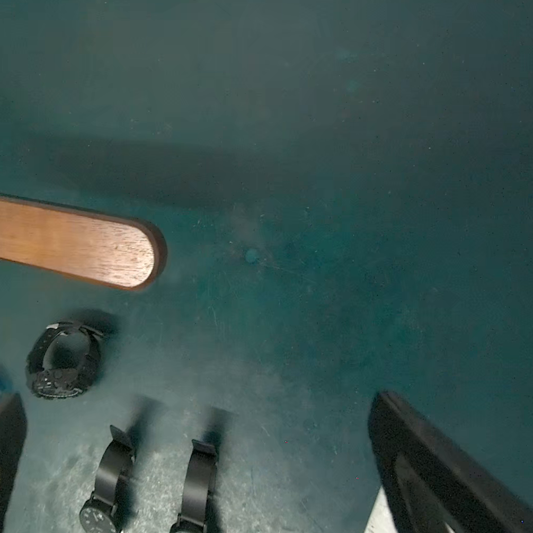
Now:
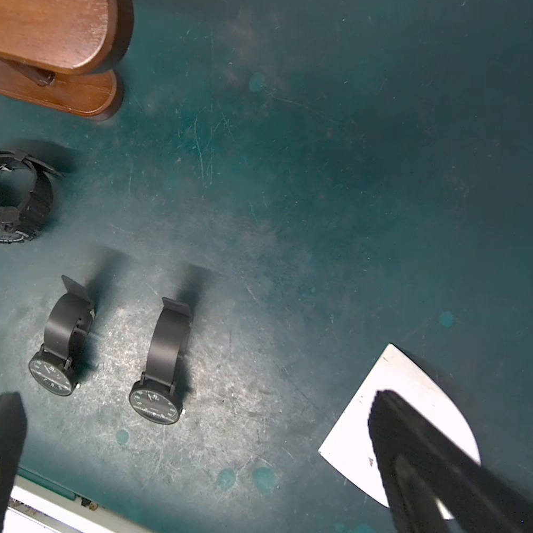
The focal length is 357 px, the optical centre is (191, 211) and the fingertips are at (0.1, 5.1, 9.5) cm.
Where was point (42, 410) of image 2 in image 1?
out of view
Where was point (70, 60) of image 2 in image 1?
[130, 281]
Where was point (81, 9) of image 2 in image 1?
[138, 253]
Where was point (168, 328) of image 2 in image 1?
[198, 469]
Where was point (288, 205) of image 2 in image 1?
[286, 350]
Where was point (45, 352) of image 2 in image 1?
[94, 499]
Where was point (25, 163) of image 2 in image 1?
[81, 330]
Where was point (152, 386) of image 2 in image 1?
[187, 527]
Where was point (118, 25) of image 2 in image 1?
[159, 260]
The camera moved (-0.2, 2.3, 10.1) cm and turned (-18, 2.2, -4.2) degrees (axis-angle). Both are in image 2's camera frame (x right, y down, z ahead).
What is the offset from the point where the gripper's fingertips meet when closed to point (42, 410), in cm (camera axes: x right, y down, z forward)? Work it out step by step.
In image 1: out of view, so can't triangulate
Depth ≈ 30.5 cm
Right of the camera ≈ -12.9 cm
Down from the camera ≈ 15.9 cm
From the fingertips = (right, down, depth) - fingertips = (-12.9, 15.9, 30.5) - (0.1, 5.1, 9.5) = (-13.0, 10.8, 21.0) cm
Between the fingers? no
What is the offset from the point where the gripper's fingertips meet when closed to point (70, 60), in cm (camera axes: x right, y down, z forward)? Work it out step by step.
In image 1: (130, 281)
Lens distortion: small, but non-square pixels can throw off triangulation
Depth ≈ 15.2 cm
Right of the camera ≈ -5.2 cm
Down from the camera ≈ -6.0 cm
From the fingertips = (right, down, depth) - fingertips = (-5.2, -6.0, 15.2) - (0.1, 5.1, 9.5) = (-5.3, -11.1, 5.7) cm
Between the fingers? no
